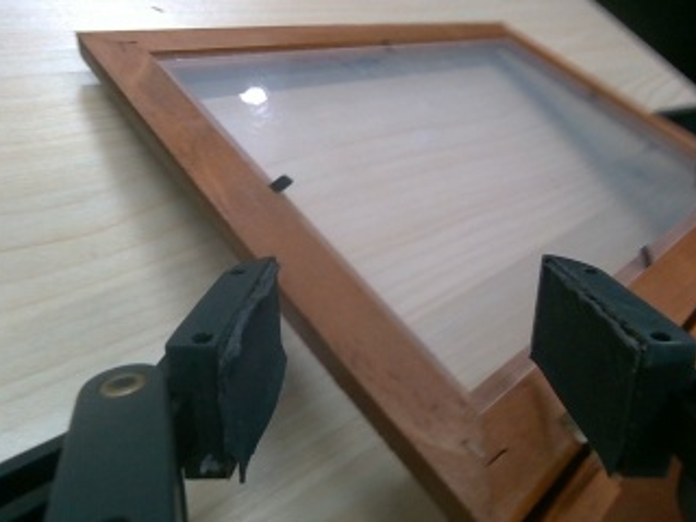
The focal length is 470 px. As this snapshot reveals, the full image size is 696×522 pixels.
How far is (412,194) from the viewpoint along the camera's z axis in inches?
7.98

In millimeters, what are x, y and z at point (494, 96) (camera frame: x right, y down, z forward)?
(87, -97, 275)

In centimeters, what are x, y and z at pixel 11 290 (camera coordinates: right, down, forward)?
(-8.8, 0.8, 12.5)

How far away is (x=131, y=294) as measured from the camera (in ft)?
0.445

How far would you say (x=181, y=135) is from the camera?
0.138 meters

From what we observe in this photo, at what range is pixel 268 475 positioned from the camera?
4.78 inches

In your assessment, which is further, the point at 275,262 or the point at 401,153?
the point at 401,153

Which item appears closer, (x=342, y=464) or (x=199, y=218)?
(x=342, y=464)

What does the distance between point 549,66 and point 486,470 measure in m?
0.315

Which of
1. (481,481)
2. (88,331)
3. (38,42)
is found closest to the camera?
(481,481)

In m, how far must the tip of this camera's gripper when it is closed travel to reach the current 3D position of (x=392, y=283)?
0.058

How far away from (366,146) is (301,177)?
0.041 m

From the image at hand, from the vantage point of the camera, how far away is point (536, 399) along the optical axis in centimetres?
9.3

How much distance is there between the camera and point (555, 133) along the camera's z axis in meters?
0.273

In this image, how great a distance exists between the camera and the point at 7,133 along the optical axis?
5.94 inches

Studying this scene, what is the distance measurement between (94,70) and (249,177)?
0.280 feet

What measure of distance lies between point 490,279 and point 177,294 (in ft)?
0.386

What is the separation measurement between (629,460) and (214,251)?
0.409 feet

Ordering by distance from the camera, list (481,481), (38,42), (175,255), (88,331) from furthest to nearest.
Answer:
(38,42) > (175,255) > (88,331) > (481,481)

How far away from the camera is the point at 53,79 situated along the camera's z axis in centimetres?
17.0

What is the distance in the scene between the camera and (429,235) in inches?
7.54

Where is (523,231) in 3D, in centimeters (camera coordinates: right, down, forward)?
(8.0, -1.3, 21.2)

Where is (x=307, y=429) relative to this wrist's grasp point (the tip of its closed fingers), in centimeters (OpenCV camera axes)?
(-2.4, 3.9, 1.8)

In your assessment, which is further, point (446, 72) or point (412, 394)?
point (446, 72)

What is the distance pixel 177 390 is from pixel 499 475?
5.7cm

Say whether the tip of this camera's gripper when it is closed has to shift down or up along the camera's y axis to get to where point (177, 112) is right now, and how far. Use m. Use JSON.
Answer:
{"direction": "up", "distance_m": 0.054}

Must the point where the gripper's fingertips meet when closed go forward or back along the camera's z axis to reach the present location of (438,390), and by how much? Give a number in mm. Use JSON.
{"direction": "back", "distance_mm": 24}
